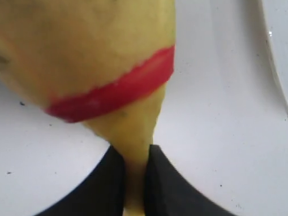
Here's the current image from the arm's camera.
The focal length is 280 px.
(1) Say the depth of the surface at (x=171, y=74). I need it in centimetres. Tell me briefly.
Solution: Maybe 14.5 cm.
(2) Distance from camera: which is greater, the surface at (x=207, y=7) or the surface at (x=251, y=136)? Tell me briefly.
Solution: The surface at (x=251, y=136), it's more distant.
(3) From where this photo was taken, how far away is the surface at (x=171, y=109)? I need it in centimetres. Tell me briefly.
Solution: Its depth is about 16.2 cm.
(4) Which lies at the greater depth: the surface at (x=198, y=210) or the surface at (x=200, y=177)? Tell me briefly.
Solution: It would be the surface at (x=200, y=177).
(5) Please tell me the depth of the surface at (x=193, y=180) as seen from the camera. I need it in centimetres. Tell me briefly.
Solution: Maybe 18.3 cm.
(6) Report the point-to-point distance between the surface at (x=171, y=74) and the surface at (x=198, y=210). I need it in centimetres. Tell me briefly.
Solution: I'd say 8.7 cm.
